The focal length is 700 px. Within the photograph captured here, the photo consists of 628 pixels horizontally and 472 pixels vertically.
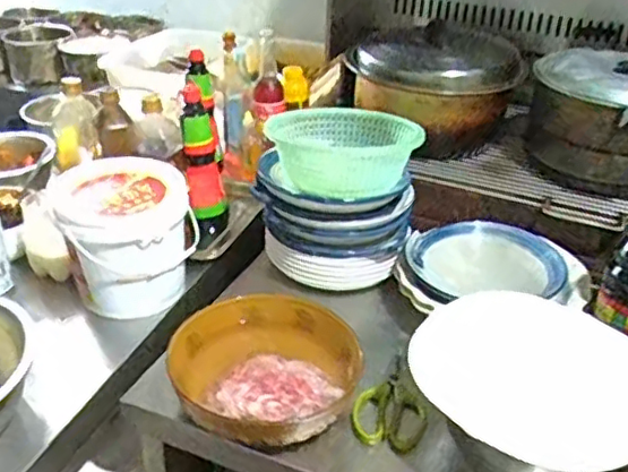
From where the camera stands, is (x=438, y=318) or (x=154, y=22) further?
(x=154, y=22)

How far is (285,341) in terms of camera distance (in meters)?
1.014

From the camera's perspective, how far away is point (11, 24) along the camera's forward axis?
84.09 inches

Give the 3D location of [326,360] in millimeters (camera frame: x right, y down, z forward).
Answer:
(18, 179, 1008)

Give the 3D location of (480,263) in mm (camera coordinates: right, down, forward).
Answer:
(294, 48, 1244)

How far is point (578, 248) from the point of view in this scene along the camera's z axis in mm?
1173

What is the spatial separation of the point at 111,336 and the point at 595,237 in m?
0.788

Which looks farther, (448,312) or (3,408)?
(448,312)

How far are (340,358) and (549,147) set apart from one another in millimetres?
582

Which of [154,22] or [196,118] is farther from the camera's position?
[154,22]

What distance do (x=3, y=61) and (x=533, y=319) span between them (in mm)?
1692

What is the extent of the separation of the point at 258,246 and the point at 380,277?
214 mm

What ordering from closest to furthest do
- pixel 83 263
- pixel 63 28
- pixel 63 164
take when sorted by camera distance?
pixel 83 263
pixel 63 164
pixel 63 28

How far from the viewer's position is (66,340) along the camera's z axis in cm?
105.6

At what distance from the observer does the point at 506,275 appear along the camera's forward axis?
1233 millimetres

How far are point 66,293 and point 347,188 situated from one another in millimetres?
493

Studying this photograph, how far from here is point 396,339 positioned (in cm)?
108.6

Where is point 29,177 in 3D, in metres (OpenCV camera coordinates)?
(-0.518, -0.107, 1.264)

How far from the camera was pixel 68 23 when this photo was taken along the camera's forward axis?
6.892ft

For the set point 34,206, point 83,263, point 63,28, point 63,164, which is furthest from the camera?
point 63,28

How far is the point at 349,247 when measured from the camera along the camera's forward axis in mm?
1139

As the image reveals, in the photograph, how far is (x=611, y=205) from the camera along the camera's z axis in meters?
1.232

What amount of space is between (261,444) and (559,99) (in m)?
0.792
